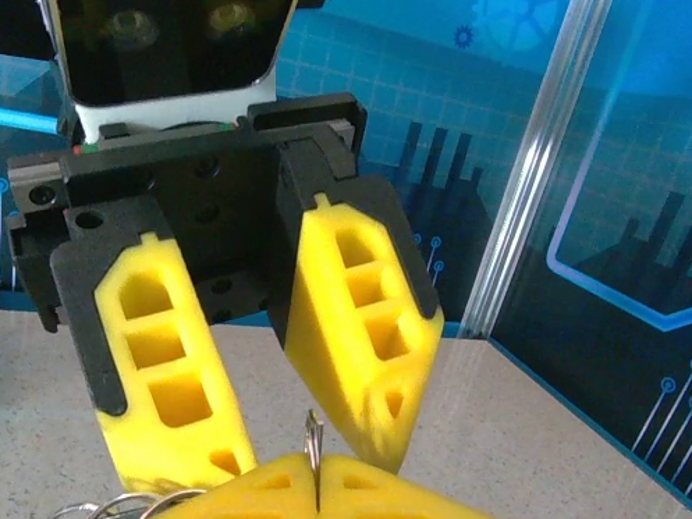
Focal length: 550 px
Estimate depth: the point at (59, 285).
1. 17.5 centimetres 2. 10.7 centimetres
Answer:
2
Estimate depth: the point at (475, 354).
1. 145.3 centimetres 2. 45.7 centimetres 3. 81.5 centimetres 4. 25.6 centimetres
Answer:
3
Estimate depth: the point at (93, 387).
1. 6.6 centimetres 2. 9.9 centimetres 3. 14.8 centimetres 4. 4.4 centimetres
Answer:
2
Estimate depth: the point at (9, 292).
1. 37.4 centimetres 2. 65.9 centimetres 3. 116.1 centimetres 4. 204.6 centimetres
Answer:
2
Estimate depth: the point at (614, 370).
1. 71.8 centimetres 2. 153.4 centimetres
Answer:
1
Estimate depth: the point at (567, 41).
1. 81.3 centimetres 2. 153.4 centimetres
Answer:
1
